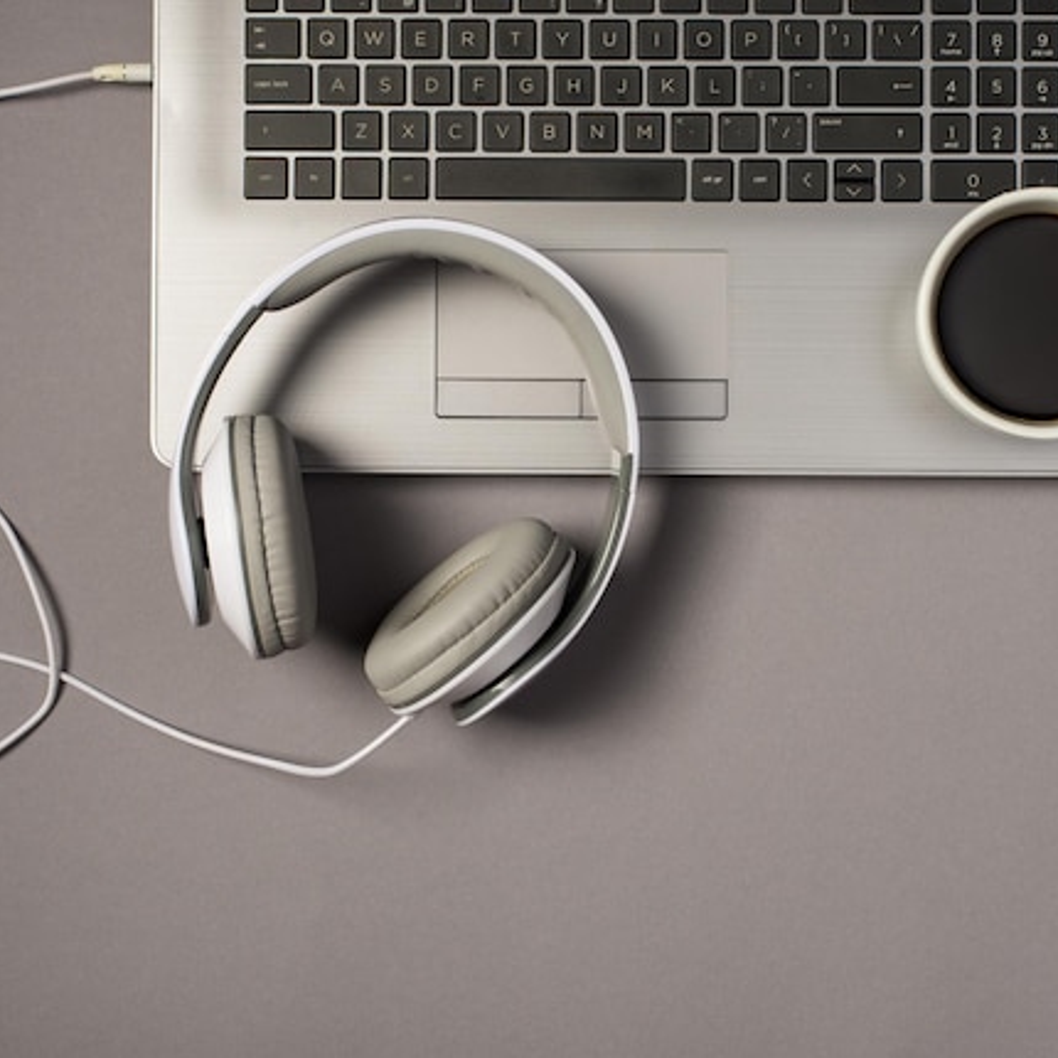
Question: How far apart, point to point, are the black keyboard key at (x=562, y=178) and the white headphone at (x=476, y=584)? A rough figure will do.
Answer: ~17 centimeters

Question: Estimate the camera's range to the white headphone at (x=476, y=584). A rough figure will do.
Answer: ~62 centimeters

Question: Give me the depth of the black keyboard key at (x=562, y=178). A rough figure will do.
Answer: ~67 centimeters

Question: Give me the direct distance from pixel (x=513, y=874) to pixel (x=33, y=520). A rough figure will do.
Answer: ~25 centimeters

